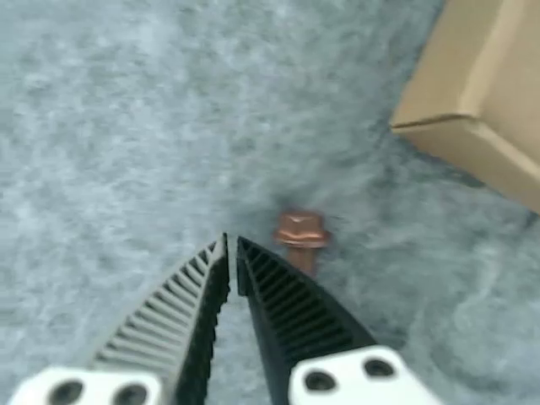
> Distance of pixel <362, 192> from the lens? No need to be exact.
Roughly 5 inches.
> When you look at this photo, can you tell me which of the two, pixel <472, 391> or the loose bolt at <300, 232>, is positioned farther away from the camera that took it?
Pixel <472, 391>.
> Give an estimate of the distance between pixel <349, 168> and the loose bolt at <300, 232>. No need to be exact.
Roughly 1 inch.
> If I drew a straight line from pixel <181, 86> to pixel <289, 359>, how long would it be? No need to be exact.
Roughly 4 inches.
